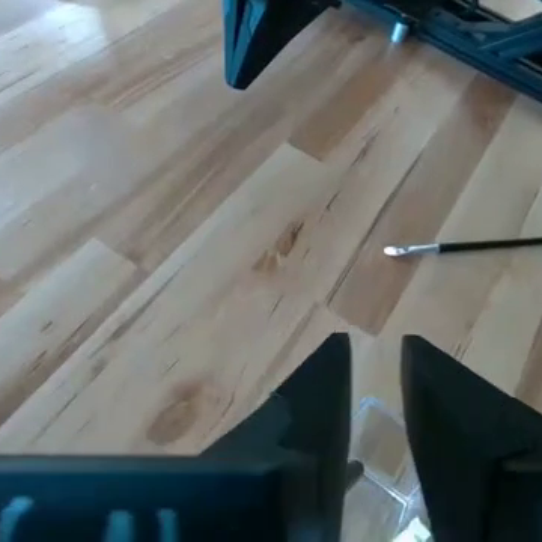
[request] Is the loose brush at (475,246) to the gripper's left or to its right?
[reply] Right.
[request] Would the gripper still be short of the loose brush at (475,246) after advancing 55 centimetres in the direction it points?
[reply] No.
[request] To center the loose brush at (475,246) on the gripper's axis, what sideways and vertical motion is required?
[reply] 8.6 centimetres to the right, 4.4 centimetres down.
